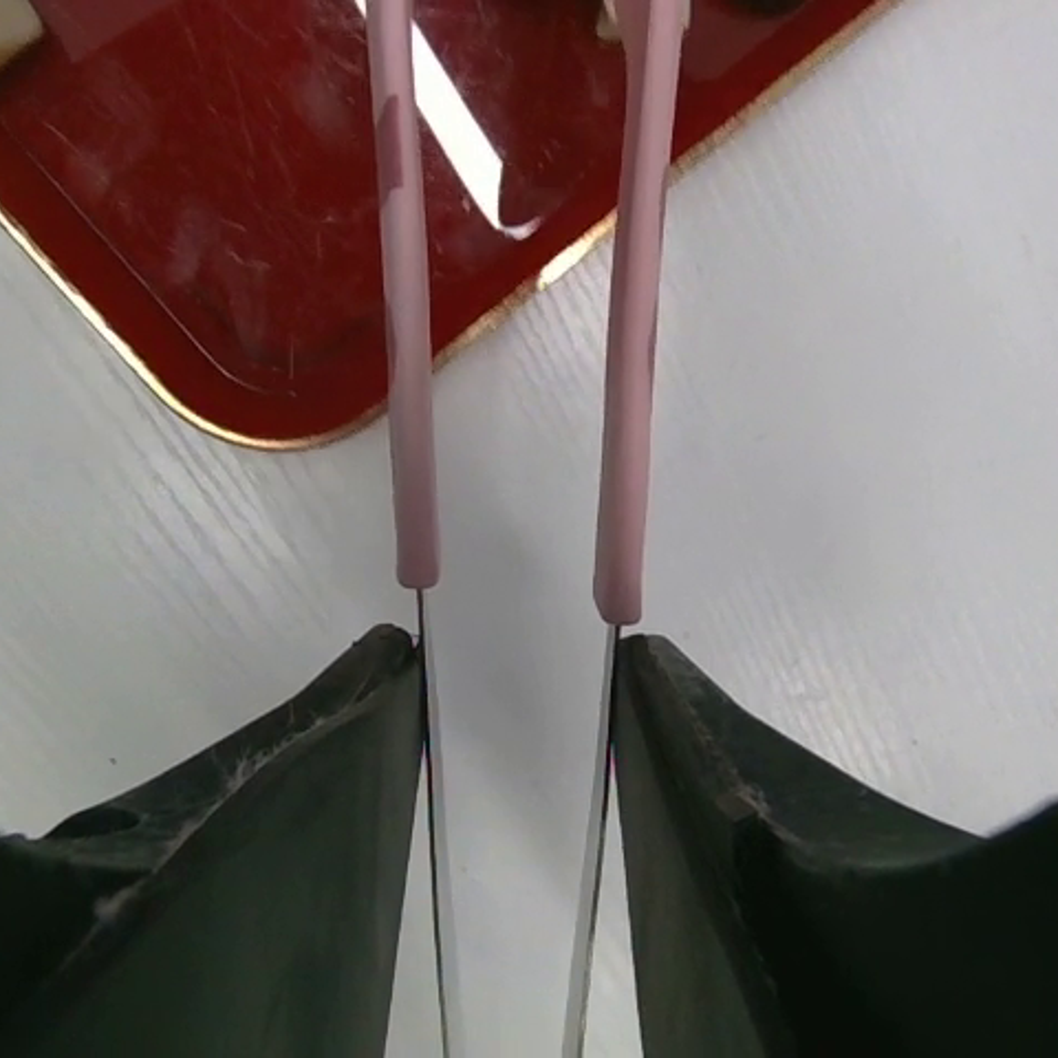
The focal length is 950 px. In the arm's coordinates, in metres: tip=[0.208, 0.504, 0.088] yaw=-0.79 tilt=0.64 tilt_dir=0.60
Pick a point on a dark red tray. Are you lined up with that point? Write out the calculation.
Dark red tray: at (159, 148)
Going straight down, the gripper lands at: (478, 527)
Offset right in the image: about -0.063 m
Offset up in the image: about 0.080 m
Image right, in the arm's axes = (cos(yaw), sin(yaw)) = (cos(-0.79), sin(-0.79)) = (0.704, -0.710)
Image up, in the arm's axes = (-sin(yaw), cos(yaw)) = (0.710, 0.704)
Move = offset right * image right + offset up * image up = -0.063 * (0.704, -0.710) + 0.080 * (0.710, 0.704) = (0.012, 0.101) m
Goal = tip + move = (0.208, 0.504) + (0.012, 0.101) = (0.220, 0.605) m
Distance to move = sqrt(0.012^2 + 0.101^2) = 0.102 m
Lined up (within 0.02 m)? 0.102 >= 0.02, so no
